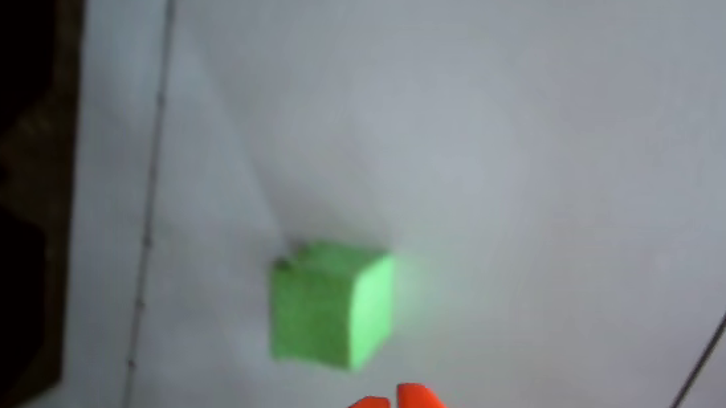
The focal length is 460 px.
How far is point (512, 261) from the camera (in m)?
0.162
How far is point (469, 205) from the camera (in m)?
0.164
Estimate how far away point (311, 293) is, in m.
0.152
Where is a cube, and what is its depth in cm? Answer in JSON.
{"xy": [330, 306], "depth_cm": 15.0}
